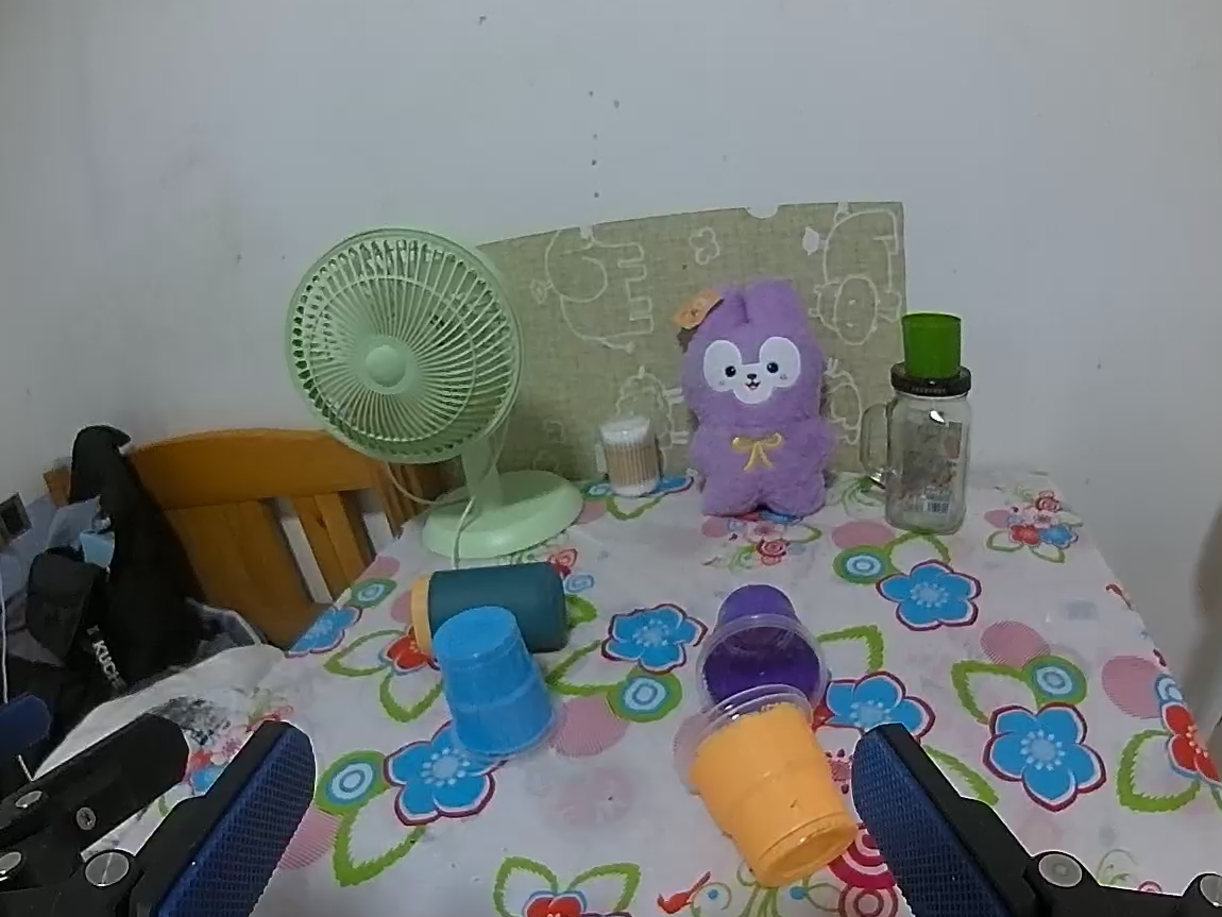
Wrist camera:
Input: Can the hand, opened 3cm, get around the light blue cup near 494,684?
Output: no
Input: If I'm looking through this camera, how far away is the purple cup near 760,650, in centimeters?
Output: about 37.8cm
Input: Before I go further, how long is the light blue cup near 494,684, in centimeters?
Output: about 9.5cm
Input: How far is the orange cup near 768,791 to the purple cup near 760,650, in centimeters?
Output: about 11.7cm
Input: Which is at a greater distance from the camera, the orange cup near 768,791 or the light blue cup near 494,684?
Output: the light blue cup
